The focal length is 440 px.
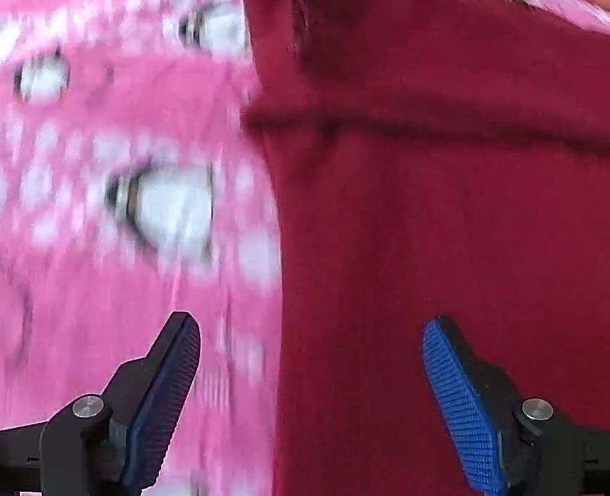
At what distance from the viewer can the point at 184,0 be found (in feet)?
0.815

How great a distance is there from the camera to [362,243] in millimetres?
181

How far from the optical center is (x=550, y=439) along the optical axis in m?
0.065

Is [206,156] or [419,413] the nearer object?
[419,413]

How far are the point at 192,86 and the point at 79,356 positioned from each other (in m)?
0.154

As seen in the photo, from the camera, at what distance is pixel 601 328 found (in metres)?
0.172

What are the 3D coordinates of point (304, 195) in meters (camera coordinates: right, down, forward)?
(0.000, -0.023, 0.190)

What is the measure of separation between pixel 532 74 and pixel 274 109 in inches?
6.84

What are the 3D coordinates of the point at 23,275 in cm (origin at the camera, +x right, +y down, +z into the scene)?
(-11.4, 1.3, 15.0)

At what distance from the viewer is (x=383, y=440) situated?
141mm

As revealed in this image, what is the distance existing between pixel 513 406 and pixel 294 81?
0.176 metres

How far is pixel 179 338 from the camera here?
4.03 inches

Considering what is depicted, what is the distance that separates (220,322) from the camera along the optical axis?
0.165m

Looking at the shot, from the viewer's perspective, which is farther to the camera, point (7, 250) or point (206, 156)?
point (206, 156)

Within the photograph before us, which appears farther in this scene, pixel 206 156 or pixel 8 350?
pixel 206 156

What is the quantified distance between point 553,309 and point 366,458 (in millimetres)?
109

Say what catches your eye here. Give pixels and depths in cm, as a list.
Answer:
- red cloth (458,67): 23.4 cm
- dark red garment (494,195): 20.8 cm
- pink penguin blanket (32,181): 17.0 cm

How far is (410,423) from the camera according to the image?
0.145 m
